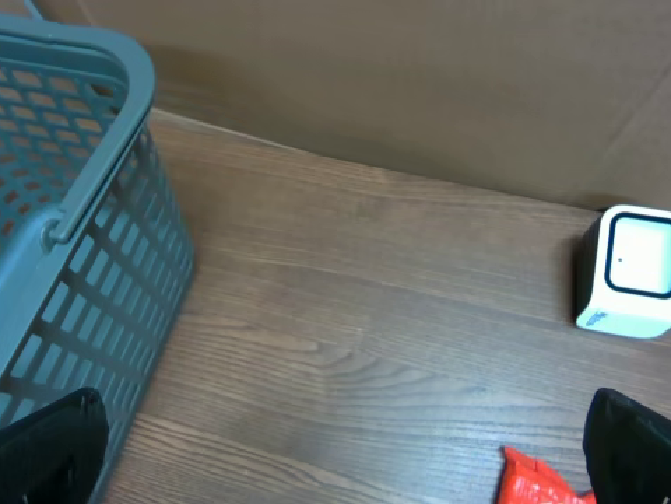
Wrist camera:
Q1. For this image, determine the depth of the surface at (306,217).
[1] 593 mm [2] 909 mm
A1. [1] 593 mm

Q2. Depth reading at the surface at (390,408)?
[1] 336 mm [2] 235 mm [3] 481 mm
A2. [3] 481 mm

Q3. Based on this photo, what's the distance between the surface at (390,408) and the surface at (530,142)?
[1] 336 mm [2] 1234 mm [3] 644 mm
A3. [1] 336 mm

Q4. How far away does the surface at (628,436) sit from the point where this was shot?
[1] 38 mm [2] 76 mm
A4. [2] 76 mm

